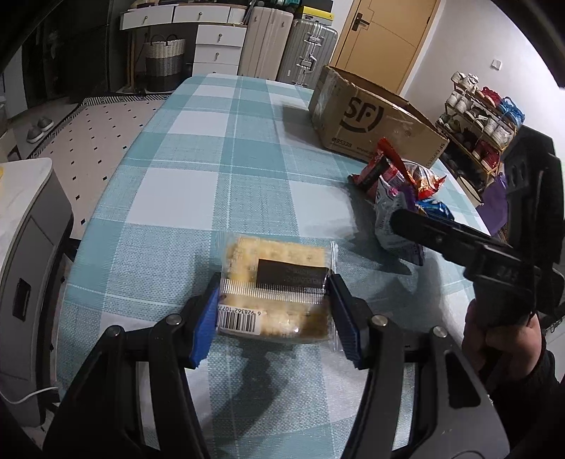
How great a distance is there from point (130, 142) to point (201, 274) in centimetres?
107.2

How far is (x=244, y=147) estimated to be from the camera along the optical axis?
0.247m

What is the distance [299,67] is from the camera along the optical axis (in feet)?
4.284

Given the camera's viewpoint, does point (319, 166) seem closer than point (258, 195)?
No

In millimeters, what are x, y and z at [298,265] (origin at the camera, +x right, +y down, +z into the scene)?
(11, 23, 114)

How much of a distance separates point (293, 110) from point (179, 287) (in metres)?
0.355

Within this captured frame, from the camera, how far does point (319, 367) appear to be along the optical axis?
11.8 centimetres

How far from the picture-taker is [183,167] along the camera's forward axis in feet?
0.660

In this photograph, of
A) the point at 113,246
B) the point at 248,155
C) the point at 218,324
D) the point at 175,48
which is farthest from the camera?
the point at 175,48

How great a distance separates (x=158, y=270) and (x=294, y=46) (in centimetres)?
166.2

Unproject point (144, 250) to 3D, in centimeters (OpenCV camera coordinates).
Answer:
(-9.7, 2.1, 13.8)

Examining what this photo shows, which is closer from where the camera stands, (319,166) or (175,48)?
(319,166)

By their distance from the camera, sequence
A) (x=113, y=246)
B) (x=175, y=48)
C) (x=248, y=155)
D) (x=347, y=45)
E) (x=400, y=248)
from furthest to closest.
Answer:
(x=347, y=45) → (x=175, y=48) → (x=248, y=155) → (x=400, y=248) → (x=113, y=246)

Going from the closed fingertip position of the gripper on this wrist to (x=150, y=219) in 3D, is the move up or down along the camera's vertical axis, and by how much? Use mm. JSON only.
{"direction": "up", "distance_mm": 36}

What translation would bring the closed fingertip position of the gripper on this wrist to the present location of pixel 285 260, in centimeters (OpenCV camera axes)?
(0.5, -1.4, -1.3)

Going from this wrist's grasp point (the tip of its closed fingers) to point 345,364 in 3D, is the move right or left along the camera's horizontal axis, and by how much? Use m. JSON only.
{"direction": "right", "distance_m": 0.047}

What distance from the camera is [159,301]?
11.9 centimetres

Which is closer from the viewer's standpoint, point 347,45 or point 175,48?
point 175,48

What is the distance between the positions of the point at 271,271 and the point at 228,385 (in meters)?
0.075

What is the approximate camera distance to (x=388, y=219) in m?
0.183

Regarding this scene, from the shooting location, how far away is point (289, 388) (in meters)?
0.105

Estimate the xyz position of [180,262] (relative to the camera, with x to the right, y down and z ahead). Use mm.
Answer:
(-68, 29, 141)

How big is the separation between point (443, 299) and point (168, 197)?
30.0 cm

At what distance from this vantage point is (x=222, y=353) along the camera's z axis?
0.111 m

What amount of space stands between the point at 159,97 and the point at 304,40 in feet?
3.695

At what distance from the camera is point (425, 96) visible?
1577 millimetres

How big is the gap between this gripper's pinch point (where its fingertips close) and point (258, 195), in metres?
0.095
